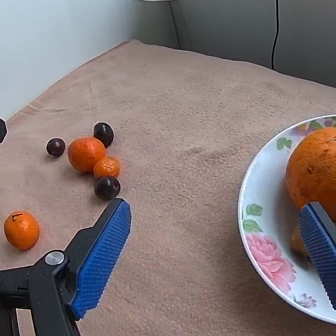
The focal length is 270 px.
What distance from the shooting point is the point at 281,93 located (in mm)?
286

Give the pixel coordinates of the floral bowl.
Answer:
(246, 190)

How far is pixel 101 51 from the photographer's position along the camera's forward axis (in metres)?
0.479

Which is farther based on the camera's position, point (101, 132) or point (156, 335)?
point (101, 132)

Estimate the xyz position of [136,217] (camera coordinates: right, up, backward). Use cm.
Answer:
(-2.8, -4.3, -23.2)

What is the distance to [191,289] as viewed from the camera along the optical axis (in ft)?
0.582

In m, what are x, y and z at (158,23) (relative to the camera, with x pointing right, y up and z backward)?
(-0.031, 0.315, -0.542)

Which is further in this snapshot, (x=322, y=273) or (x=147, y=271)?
(x=147, y=271)

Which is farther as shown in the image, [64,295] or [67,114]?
[67,114]

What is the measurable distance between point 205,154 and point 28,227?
185 millimetres

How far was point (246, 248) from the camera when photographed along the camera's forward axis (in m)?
0.157

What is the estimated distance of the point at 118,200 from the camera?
4.48 inches

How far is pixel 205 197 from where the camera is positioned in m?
0.228

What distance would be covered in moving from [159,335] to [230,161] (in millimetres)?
162

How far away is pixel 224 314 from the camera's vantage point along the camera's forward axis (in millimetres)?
159

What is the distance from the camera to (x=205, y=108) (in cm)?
30.2

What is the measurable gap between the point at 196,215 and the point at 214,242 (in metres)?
0.029

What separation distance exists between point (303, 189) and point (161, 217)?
0.117 m
